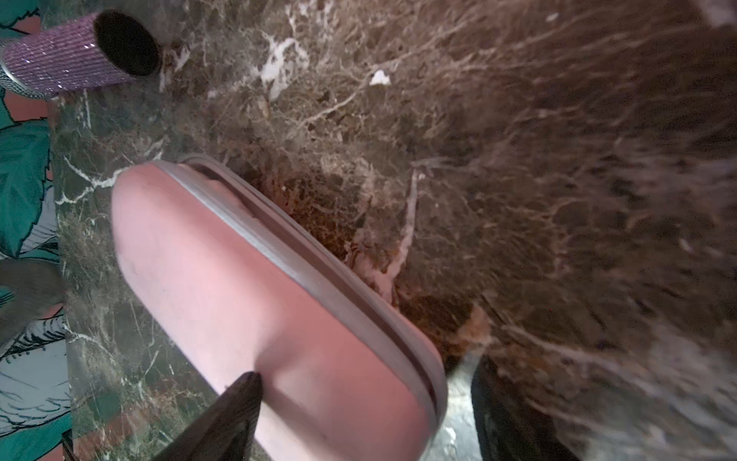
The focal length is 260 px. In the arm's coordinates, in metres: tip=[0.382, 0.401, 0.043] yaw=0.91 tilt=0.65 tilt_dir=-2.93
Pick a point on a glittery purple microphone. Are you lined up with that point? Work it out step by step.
Glittery purple microphone: at (101, 50)
Spot straight below the gripper: (366, 384)
Gap right in the picture ≈ -0.183 m
Gap up in the picture ≈ 0.154 m
Picture right, in the arm's axes = (cos(yaw), sin(yaw)) = (cos(0.91), sin(0.91)) = (0.614, 0.790)
Picture up, in the arm's axes = (-sin(yaw), cos(yaw)) = (-0.790, 0.614)
Move = gap right × picture right + gap up × picture up = -0.183 × (0.614, 0.790) + 0.154 × (-0.790, 0.614) = (-0.234, -0.050) m
Target = tip + move = (0.382, 0.401) + (-0.234, -0.050) = (0.148, 0.351) m
Distance to move = √((-0.234)² + (-0.050)²) = 0.239 m
Lined up (within 0.02 m)? 0.239 ≥ 0.02, so no
